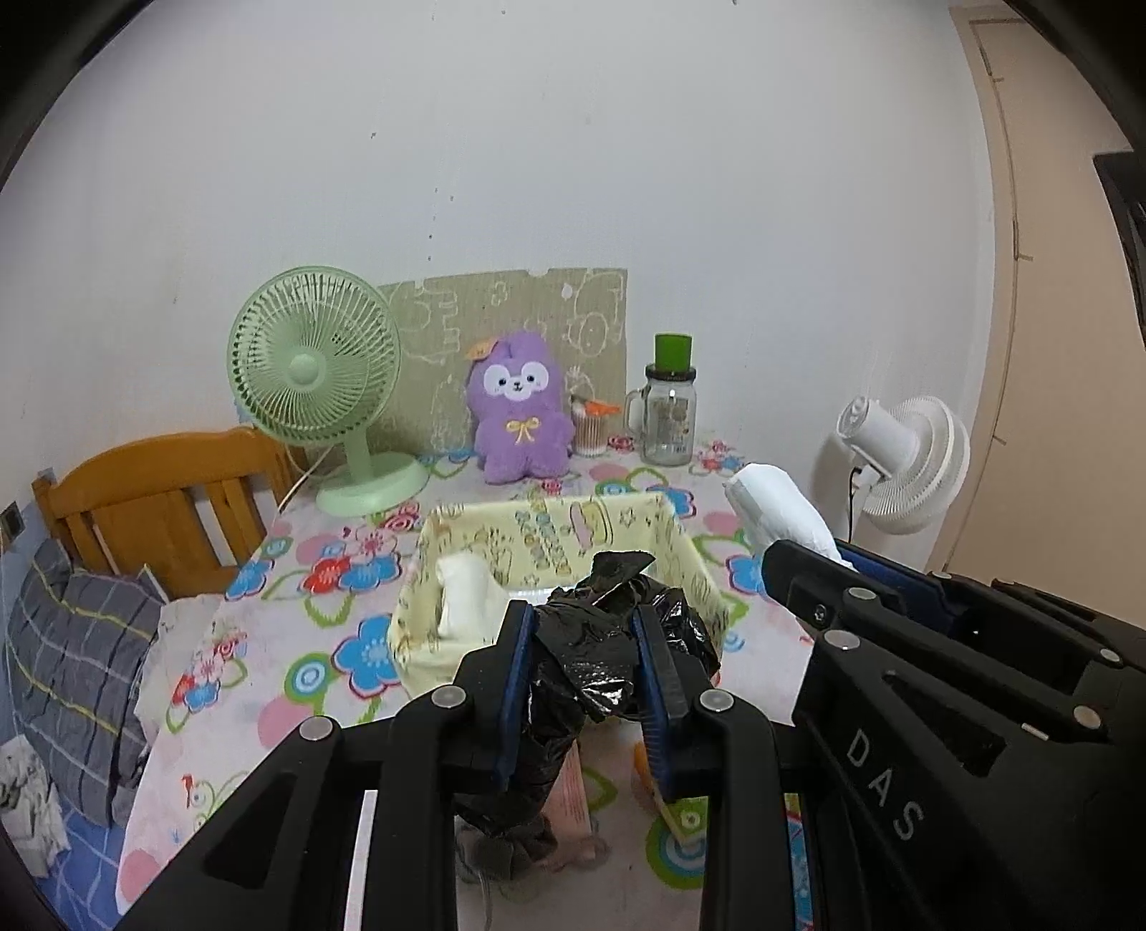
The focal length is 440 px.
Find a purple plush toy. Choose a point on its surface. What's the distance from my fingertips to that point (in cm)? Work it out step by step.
Where the fingertips would meet: pixel (576, 614), depth ≈ 13.1 cm
Purple plush toy: pixel (515, 386), depth ≈ 58.6 cm
Ahead = object depth - fingertip depth = 58.6 - 13.1 = 45.5 cm
Right of the fingertips ≈ -8.5 cm
Down from the fingertips ≈ -19.0 cm
Distance = sqrt(ahead^2 + right^2 + down^2) = sqrt(45.5^2 + (-8.5)^2 + (-19.0)^2) = 50.0 cm
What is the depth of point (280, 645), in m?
0.326
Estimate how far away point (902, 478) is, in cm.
65.7
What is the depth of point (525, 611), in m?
0.112
